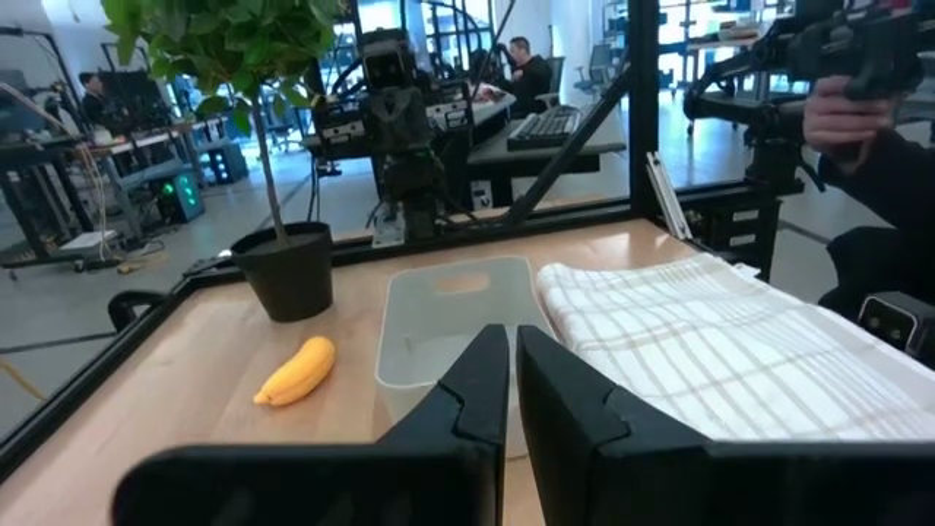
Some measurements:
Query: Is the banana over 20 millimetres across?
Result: yes
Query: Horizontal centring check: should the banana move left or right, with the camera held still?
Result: right
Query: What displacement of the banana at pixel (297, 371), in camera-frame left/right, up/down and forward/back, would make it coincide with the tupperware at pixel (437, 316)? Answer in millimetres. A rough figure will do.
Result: 125 millimetres to the right, 46 millimetres up, 52 millimetres forward
